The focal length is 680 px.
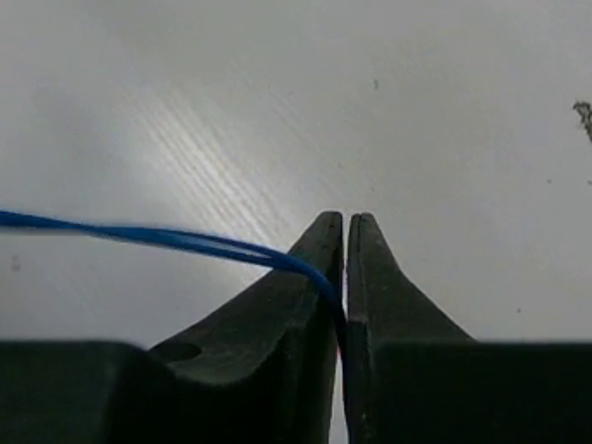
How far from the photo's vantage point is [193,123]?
40.7 cm

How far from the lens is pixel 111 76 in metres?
0.421

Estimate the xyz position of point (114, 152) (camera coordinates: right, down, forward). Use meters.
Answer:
(-0.105, -0.042, 0.406)

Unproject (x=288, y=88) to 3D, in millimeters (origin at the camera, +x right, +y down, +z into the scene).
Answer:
(-4, -81, 408)

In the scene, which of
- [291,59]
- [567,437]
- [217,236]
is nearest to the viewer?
[567,437]

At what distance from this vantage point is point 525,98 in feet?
1.286

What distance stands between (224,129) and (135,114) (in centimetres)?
5.5

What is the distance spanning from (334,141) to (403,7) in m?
0.104

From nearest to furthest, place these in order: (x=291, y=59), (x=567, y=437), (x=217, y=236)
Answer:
(x=567, y=437) < (x=217, y=236) < (x=291, y=59)

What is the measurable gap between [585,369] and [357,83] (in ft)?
1.259

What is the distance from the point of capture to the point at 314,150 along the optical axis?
395 mm

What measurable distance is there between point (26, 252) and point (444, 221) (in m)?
0.232

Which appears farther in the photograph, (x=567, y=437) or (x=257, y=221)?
(x=257, y=221)

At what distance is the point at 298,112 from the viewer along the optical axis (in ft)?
1.321

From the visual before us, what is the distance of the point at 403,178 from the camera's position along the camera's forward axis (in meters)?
0.385

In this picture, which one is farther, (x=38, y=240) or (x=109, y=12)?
(x=109, y=12)

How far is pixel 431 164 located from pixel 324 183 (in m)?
0.063

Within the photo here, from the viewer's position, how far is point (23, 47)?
43.2 centimetres

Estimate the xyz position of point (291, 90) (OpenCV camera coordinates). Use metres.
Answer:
(-0.002, -0.080, 0.407)

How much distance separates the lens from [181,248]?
0.382 m

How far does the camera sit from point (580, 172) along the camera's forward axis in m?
0.376

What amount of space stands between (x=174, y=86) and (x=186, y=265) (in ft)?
0.366
